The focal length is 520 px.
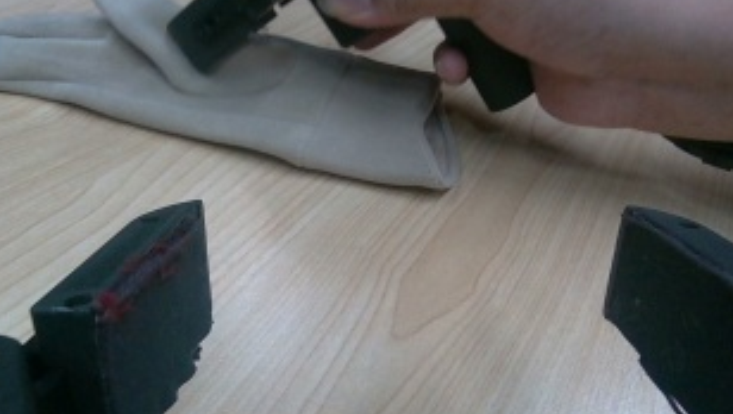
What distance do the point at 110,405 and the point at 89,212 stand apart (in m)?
0.14

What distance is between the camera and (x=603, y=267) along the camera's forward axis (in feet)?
0.61

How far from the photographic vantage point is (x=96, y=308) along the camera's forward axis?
65 millimetres

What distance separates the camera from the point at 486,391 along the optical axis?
5.80 inches

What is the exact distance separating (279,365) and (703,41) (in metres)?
0.16

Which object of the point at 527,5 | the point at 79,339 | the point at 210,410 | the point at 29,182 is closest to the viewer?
the point at 79,339

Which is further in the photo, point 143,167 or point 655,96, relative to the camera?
point 143,167

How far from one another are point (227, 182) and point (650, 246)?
158 mm

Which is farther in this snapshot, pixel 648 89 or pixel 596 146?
pixel 596 146

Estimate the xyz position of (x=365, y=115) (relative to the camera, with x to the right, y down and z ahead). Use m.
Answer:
(-0.001, -0.038, 0.215)

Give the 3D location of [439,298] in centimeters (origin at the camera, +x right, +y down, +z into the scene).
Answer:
(2.4, 3.0, 17.1)

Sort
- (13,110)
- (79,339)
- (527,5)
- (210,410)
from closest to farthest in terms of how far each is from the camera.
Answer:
1. (79,339)
2. (210,410)
3. (527,5)
4. (13,110)

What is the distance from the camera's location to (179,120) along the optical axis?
0.22m

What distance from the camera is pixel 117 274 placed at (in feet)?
0.24

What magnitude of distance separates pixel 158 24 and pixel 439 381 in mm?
189

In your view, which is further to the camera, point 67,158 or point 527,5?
point 67,158

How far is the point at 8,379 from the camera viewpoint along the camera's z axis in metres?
0.06

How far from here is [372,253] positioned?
0.18 m

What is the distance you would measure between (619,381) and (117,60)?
237mm

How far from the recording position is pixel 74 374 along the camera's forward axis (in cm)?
6.6

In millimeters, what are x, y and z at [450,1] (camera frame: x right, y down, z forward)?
(29, -71, 179)

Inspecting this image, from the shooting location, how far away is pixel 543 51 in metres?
0.18

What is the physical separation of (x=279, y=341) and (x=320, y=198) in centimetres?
6.5
